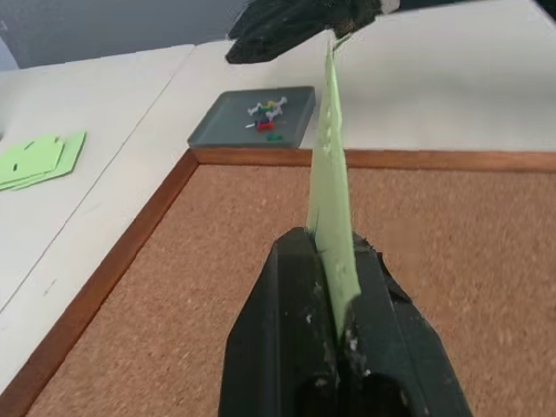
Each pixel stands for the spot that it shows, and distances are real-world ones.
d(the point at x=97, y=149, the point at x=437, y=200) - 31.9 centimeters
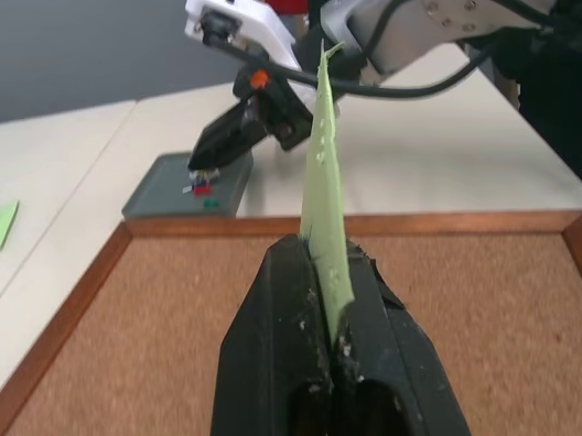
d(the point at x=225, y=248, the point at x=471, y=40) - 19.7 centimeters
